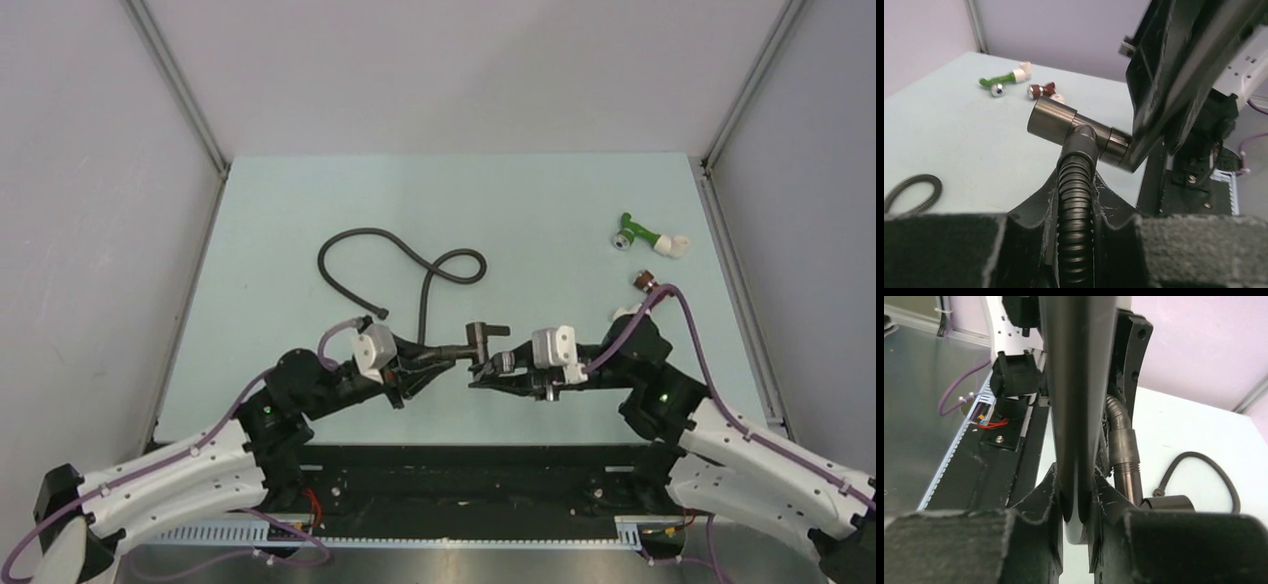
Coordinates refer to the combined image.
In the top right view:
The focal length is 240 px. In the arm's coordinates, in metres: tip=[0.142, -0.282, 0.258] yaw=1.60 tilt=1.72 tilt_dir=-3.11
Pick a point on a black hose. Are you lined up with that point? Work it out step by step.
Black hose: at (1076, 198)
Spot straight below the gripper: (1075, 174)
Offset right in the picture ≈ 0.001 m
Offset up in the picture ≈ -0.033 m
Picture right, in the arm's axes = (cos(yaw), sin(yaw)) = (cos(1.60), sin(1.60)) = (-0.029, 1.000)
Picture up, in the arm's axes = (-sin(yaw), cos(yaw)) = (-1.000, -0.029)
Move = offset right × picture right + offset up × picture up = 0.001 × (-0.029, 1.000) + (-0.033) × (-1.000, -0.029) = (0.033, 0.002) m
Goal = tip + move = (0.142, -0.282) + (0.033, 0.002) = (0.175, -0.280) m
Distance to move = √(0.033² + 0.002²) = 0.033 m
Lined up (within 0.02 m)? 0.033 ≥ 0.02, so no
